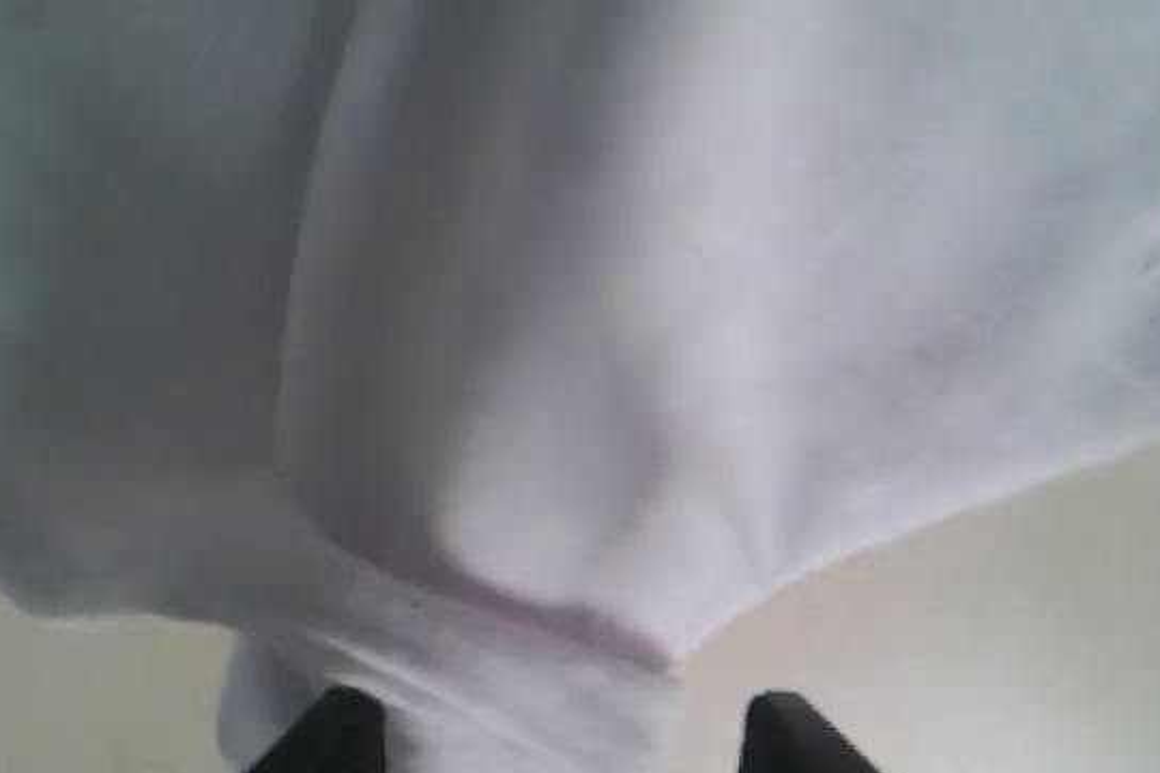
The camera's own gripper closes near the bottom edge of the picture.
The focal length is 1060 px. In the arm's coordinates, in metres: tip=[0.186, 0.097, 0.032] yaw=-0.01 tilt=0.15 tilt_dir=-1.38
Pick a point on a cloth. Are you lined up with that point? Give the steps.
Cloth: at (443, 348)
Where the gripper would land: (565, 625)
Error right in the picture ~ -0.015 m
Error up in the picture ~ 0.039 m
Picture right, in the arm's axes = (cos(yaw), sin(yaw)) = (cos(-0.01), sin(-0.01)) = (1.000, -0.010)
Picture up, in the arm's axes = (-sin(yaw), cos(yaw)) = (0.010, 1.000)
Move = error right * picture right + error up * picture up = -0.015 * (1.000, -0.010) + 0.039 * (0.010, 1.000) = (-0.015, 0.039) m
Goal = tip + move = (0.186, 0.097) + (-0.015, 0.039) = (0.171, 0.136) m
Distance to move = sqrt((-0.015)**2 + 0.039**2) = 0.042 m
Lined up (within 0.02 m)? 0.042 >= 0.02, so no
